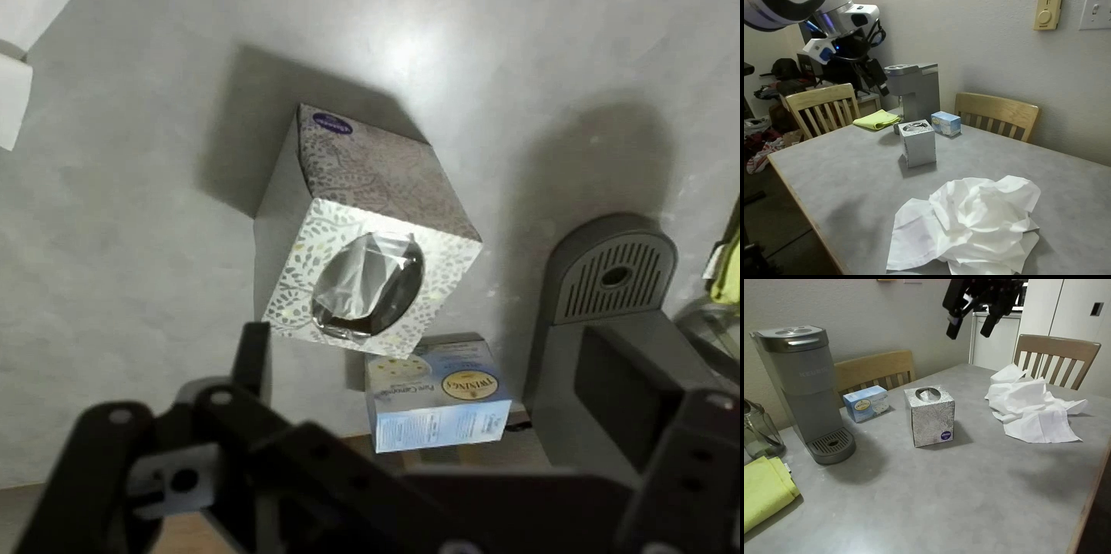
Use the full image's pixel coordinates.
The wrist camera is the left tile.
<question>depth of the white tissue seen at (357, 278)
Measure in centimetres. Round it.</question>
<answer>About 35 centimetres</answer>
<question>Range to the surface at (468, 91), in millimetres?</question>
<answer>About 421 millimetres</answer>
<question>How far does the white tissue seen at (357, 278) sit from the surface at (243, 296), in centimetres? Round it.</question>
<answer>About 20 centimetres</answer>
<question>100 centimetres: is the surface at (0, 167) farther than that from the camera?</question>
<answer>No</answer>
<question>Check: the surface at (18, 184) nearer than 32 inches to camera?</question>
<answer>Yes</answer>
